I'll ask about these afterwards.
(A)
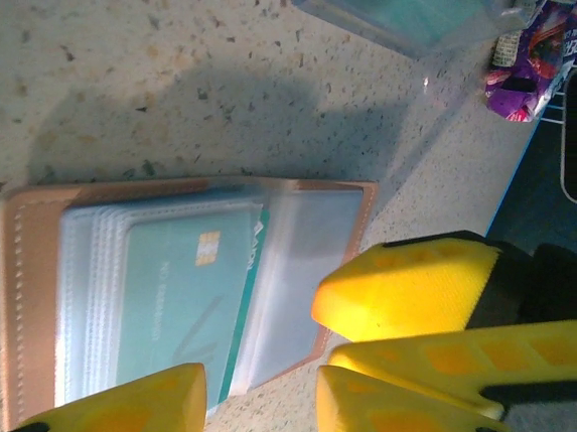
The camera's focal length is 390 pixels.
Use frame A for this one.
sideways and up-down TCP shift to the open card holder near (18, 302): left 6 cm and up 2 cm
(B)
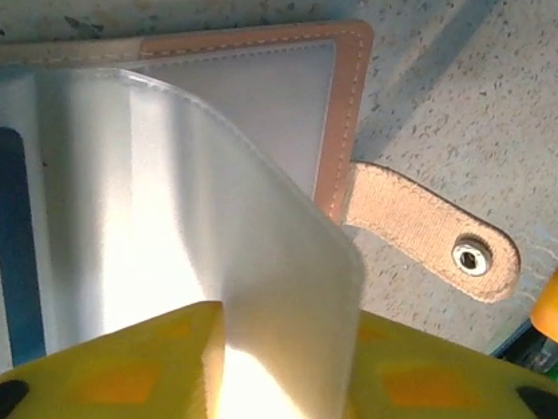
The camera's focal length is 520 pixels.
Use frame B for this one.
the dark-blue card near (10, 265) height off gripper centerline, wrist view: up 2 cm
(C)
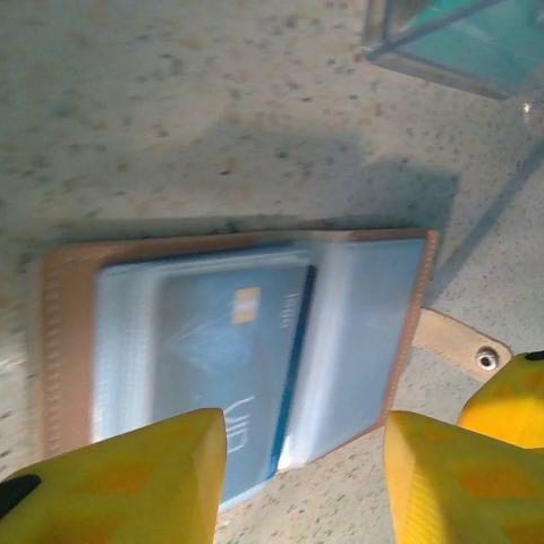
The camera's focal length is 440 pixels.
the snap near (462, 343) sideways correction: right 8 cm
